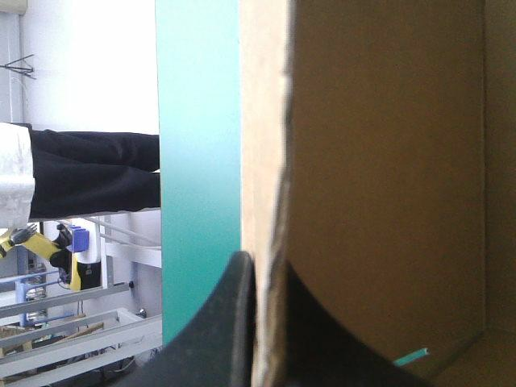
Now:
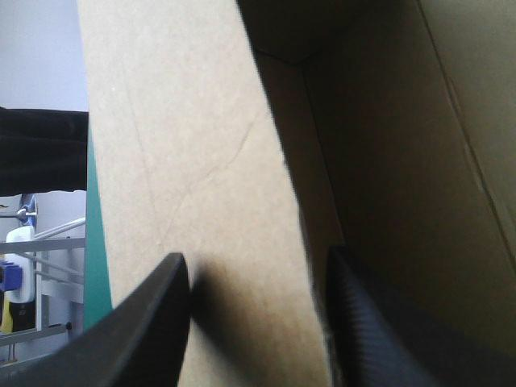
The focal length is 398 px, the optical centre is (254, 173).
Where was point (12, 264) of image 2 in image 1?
[79, 227]
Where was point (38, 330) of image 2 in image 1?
[104, 288]
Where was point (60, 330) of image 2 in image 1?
[123, 289]
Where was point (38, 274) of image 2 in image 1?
[102, 237]
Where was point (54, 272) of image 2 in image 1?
[116, 235]
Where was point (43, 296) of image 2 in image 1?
[107, 257]
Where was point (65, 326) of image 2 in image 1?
[128, 285]
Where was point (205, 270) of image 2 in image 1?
moved
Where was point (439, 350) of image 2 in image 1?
on the gripper
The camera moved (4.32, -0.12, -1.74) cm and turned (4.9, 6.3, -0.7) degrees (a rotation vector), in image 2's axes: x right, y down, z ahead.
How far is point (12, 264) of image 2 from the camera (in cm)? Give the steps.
Same point in image 1: (79, 227)
Lens distortion: small
With the camera's turn undone = (79, 227) rotated by (-4.9, -6.3, 0.7) degrees = (20, 264)
Parallax in x = 20 − 12 = 8 px, too small to triangulate
Depth ≈ 251.0 cm
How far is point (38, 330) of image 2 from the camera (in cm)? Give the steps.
Same point in image 1: (104, 288)
Lens distortion: small
With the camera's turn undone = (104, 288) rotated by (-4.9, -6.3, 0.7) degrees = (44, 331)
Parallax in x = 44 − 38 = 6 px, too small to triangulate
Depth ≈ 258.6 cm
